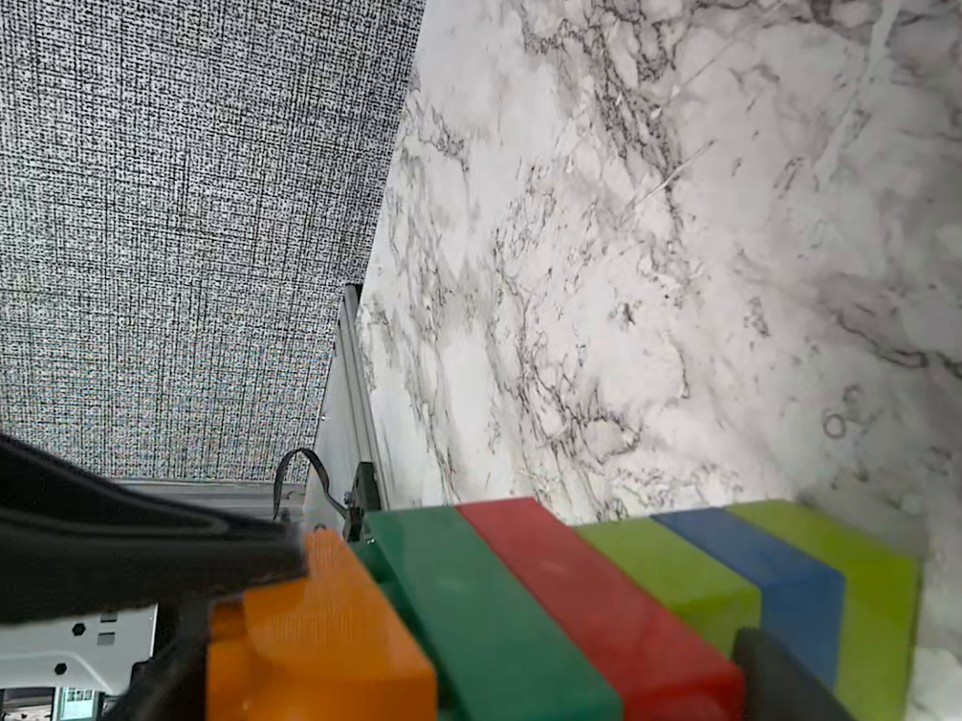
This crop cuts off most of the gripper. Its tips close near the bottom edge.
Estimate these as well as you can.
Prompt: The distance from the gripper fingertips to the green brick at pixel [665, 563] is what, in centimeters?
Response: I'd put it at 4.0 centimeters.

